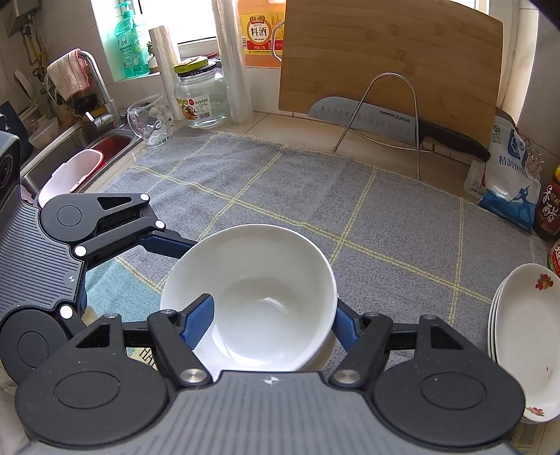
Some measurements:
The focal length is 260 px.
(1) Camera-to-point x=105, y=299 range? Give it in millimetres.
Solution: Roughly 266 mm from the viewpoint.
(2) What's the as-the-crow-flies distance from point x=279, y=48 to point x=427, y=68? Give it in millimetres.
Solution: Straight line: 281 mm.
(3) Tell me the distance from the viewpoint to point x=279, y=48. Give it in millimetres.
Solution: 407 mm.
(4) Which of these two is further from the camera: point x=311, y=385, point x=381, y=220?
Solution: It would be point x=381, y=220.
